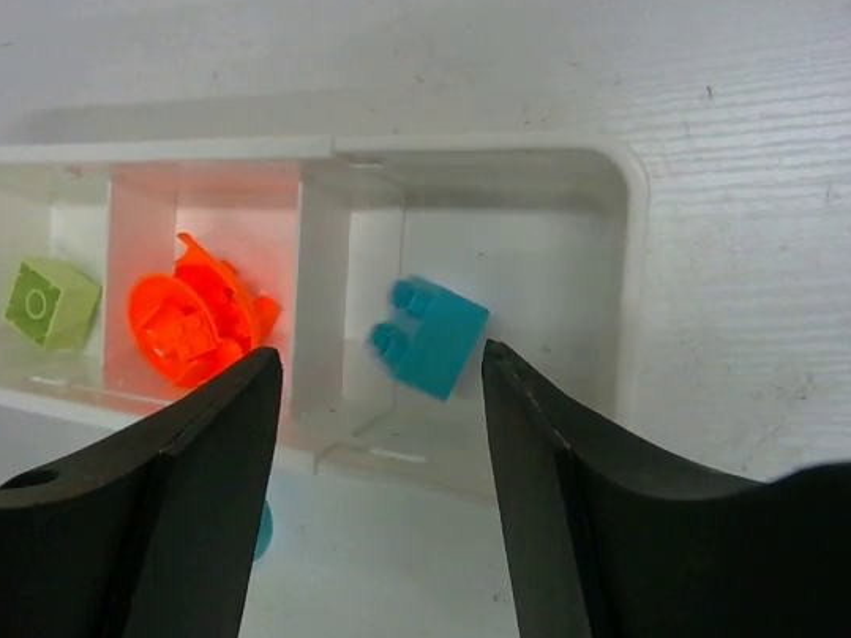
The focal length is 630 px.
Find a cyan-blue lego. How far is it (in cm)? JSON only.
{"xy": [428, 337], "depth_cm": 20.4}
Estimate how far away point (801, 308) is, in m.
0.187
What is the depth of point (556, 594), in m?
0.082
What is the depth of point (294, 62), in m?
0.254
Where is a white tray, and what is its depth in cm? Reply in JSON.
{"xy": [528, 221], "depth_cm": 21.6}
